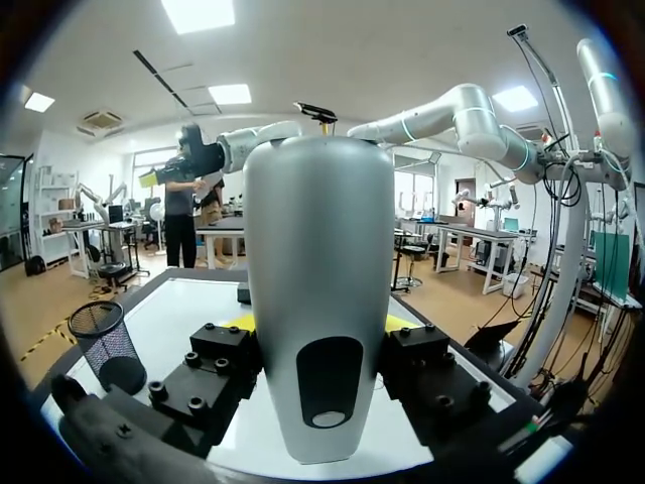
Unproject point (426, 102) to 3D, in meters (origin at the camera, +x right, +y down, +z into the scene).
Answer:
(1.578, -2.028, 2.473)

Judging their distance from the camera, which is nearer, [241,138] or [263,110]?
[241,138]

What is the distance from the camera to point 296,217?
0.07 metres

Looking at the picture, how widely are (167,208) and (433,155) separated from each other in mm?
4714

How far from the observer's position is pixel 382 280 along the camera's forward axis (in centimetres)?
7.5

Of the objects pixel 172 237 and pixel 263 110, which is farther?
pixel 263 110

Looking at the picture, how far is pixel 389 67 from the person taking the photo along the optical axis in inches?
70.17

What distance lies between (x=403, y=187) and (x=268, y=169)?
554.1 centimetres

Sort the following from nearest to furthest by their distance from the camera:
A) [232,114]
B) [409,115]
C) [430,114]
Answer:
[430,114]
[409,115]
[232,114]

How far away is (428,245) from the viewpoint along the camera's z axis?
2.58 meters

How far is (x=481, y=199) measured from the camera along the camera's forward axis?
2.48 meters

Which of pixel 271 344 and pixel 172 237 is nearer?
pixel 271 344

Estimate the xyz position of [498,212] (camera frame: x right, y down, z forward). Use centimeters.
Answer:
(293.8, -40.3, 264.8)

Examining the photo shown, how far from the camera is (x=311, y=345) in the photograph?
0.07 m

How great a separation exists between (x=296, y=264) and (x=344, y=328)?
28 mm

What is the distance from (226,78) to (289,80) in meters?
0.85

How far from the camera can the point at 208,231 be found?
1.46 m

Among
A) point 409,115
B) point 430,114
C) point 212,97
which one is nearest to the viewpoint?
point 430,114

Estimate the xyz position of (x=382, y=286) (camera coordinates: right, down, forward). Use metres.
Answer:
(0.022, 0.019, 0.076)

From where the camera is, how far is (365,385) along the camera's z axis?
0.261 ft

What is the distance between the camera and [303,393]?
0.07m

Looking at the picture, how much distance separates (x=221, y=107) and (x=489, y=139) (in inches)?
149.82

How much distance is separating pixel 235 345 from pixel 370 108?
3766 millimetres
